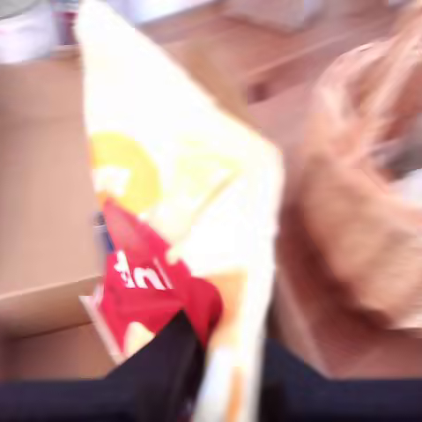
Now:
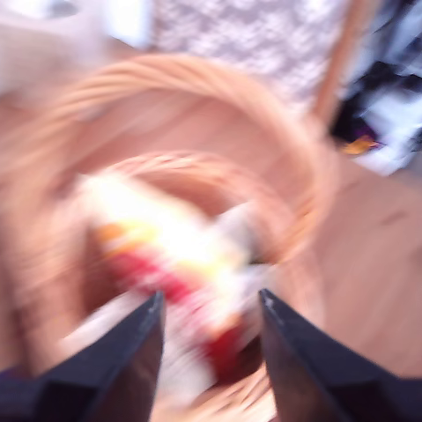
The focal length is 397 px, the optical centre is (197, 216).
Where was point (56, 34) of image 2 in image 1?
out of view
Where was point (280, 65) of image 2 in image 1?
out of view
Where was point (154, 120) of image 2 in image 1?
[369, 39]
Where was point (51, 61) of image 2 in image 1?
out of view
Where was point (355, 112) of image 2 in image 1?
out of view
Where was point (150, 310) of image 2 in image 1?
on the gripper
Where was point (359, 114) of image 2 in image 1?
out of view
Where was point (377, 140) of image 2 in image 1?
out of view
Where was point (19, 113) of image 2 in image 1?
[240, 23]
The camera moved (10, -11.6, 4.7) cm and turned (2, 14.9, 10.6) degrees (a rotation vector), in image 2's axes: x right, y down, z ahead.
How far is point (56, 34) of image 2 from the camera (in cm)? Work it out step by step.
In image 1: out of view, so can't triangulate
Estimated depth ≈ 44.9 cm
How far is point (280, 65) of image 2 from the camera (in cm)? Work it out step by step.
In image 1: out of view, so can't triangulate
Estimated depth ≈ 52.4 cm
